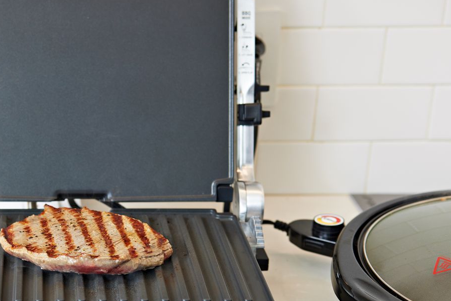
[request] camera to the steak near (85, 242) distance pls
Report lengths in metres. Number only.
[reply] 1.063
